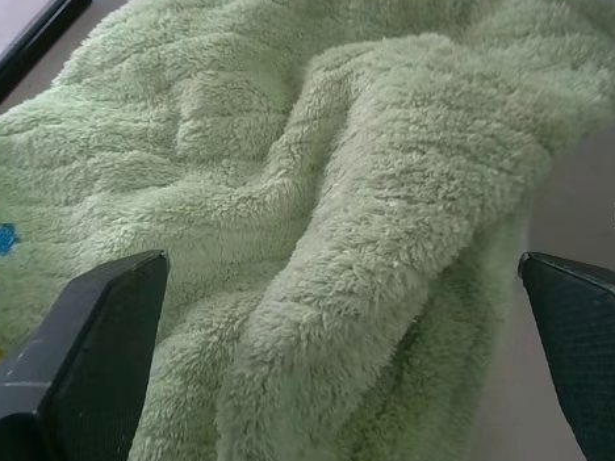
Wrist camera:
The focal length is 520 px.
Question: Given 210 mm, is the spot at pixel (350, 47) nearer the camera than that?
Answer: yep

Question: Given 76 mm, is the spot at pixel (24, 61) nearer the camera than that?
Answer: nope

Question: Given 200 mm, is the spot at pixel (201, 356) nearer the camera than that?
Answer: yep

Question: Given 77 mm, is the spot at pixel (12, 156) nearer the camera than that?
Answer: nope

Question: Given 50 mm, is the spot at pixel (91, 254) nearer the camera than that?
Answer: nope

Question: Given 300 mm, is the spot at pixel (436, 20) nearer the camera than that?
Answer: yep

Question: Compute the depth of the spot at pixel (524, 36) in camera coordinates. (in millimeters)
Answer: approximately 124 mm

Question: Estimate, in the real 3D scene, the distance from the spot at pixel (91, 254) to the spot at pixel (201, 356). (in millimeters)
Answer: approximately 41 mm

